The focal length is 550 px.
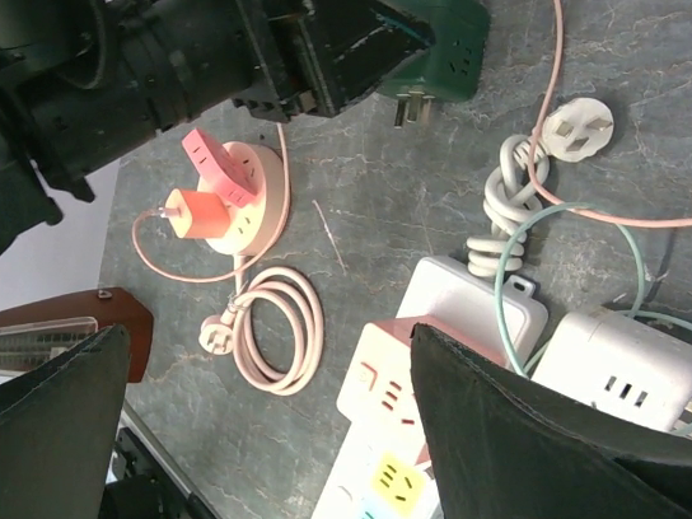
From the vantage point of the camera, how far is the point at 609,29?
319mm

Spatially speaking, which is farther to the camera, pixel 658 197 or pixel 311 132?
pixel 311 132

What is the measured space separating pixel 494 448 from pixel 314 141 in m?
0.39

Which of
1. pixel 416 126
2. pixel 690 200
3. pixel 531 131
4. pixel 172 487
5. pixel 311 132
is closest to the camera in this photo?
pixel 690 200

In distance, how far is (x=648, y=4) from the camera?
307mm

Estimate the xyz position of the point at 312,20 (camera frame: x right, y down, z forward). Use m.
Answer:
(-0.016, -0.106, 0.247)

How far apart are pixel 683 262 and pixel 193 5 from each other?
0.27 meters

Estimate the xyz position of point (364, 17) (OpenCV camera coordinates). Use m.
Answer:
(0.008, -0.119, 0.276)

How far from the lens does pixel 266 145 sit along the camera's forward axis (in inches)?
19.47

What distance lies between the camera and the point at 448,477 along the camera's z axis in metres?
0.12

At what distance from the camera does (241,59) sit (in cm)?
26.4

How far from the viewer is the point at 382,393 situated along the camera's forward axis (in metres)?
0.30

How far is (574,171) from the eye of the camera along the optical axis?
12.96 inches

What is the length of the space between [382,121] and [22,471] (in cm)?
36.8

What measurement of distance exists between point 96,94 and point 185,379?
1.337ft

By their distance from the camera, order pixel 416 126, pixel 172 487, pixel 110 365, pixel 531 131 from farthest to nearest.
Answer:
pixel 172 487
pixel 416 126
pixel 531 131
pixel 110 365

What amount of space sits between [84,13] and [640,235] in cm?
28.8

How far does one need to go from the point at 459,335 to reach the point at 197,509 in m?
0.38

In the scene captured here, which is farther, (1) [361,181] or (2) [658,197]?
(1) [361,181]

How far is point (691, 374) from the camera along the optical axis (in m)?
0.25

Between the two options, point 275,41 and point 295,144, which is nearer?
point 275,41

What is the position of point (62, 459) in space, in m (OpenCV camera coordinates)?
(-0.053, 0.038, 0.096)

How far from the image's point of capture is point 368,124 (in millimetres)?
422
